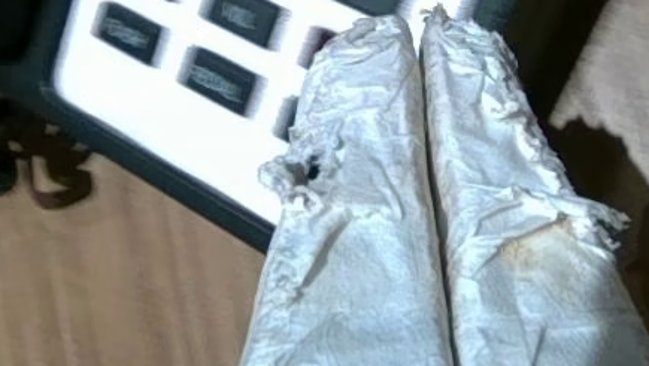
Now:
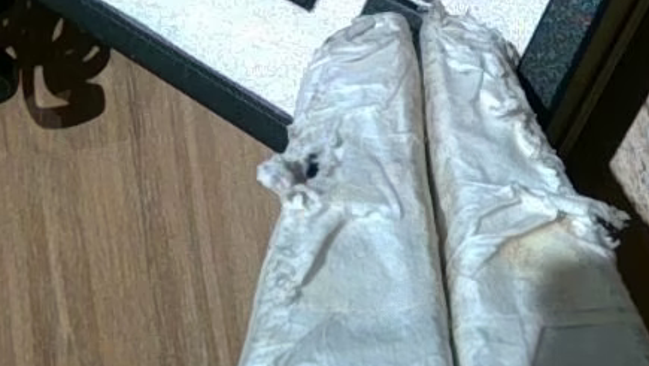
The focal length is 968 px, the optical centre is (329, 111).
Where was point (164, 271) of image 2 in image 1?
[156, 329]
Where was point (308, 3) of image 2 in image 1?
[245, 112]
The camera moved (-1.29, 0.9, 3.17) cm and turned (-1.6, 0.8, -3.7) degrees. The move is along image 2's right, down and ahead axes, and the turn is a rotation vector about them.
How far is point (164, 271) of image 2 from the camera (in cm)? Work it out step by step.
In image 1: (156, 329)
Lens distortion: small
Without the rotation = (156, 329) rotated by (1.6, -0.8, 3.7) degrees = (130, 289)
Disparity in x = 130 - 164 = -34 px
Pixels from centre = 130 - 329 = -199 px
Depth = (focal length * move right - pixels from centre * move ahead) / disparity = (968 * (-1.29) - (-199) * 3.17) / (-34) = (-1248.72 - (-630.83)) / (-34) = -617.89 / (-34) = 18.2 cm
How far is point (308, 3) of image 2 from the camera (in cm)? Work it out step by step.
In image 1: (245, 112)
Lens distortion: small
Without the rotation = (245, 112) rotated by (1.6, -0.8, 3.7) degrees = (232, 79)
Disparity in x = 232 - 308 = -76 px
Pixels from centre = 232 - 329 = -97 px
Depth = (focal length * move right - pixels from centre * move ahead) / disparity = (968 * (-1.29) - (-97) * 3.17) / (-76) = (-1248.72 - (-307.49)) / (-76) = -941.23 / (-76) = 12.4 cm
